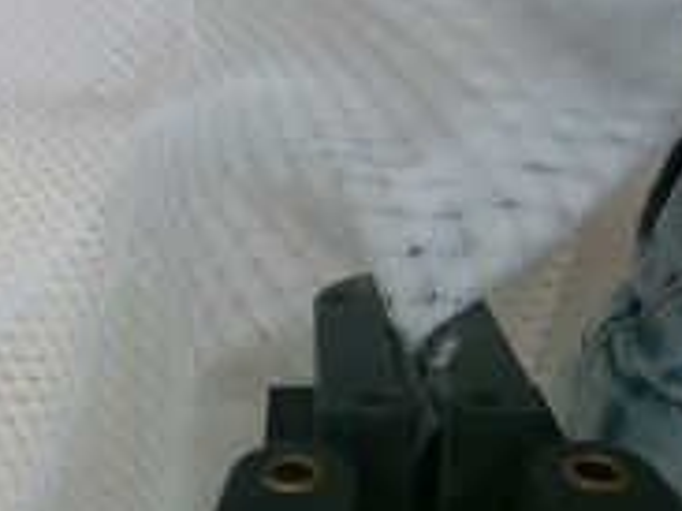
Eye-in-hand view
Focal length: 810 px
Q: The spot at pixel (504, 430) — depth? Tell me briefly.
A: Roughly 3.0in.
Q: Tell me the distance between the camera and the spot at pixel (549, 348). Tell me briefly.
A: Approximately 8.9in.
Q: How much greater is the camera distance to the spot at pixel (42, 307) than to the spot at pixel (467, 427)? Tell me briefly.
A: 7.0in, approximately.
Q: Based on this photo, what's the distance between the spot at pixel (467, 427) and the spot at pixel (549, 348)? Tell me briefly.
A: I'd say 6.2in.
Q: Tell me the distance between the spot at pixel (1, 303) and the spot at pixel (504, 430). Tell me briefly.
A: roughly 8.7in
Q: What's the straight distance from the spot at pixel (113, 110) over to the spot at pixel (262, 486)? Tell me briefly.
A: Straight line: 10.1in.
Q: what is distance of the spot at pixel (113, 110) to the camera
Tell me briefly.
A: It's about 11.9in away.
